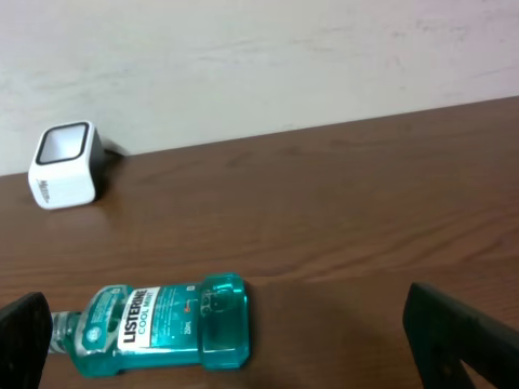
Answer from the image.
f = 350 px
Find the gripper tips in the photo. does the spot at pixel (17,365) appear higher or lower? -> Lower
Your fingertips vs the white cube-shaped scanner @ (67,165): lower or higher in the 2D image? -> Lower
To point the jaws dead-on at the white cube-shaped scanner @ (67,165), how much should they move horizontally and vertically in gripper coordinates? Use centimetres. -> 20.7 centimetres to the left and 9.1 centimetres down
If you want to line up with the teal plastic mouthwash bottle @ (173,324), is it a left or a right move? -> Left
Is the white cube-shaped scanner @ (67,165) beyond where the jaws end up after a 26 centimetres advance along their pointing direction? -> Yes
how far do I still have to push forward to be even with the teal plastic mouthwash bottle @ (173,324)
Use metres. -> 0.117 metres
